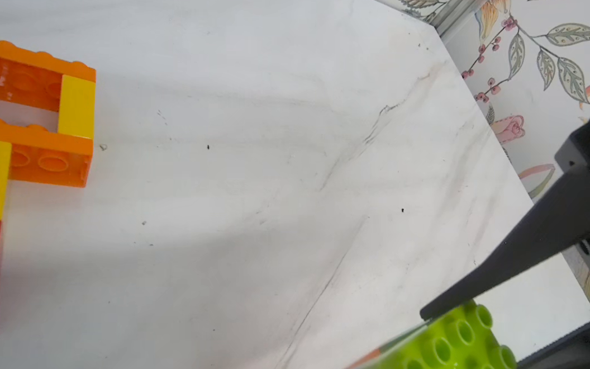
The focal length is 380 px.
### Distance of the spot at pixel (426,225) from the lens (cm)? Digits only.
39.6

### Pick the nearer of the spot at pixel (167,131) and the spot at pixel (60,213).
spot at pixel (60,213)

### how far past the spot at pixel (200,101) is the spot at pixel (401,31), depth-wise
In cm, please. Digits only.
30.7

### Please report the distance between the lens and the spot at pixel (153,348). In cm, please. Digits only.
20.8

### Estimate how far the spot at pixel (174,104) lies from the spot at pixel (167,131) in the physical scene. In cm, please. Digits only.
2.6

### Based on this photo, what's the distance between the spot at pixel (401,31) and the spot at pixel (426,225) (cm)? Digits only.
36.1

### Guess how far the spot at pixel (174,104) is from the lens. In cm, please. Digits only.
30.3

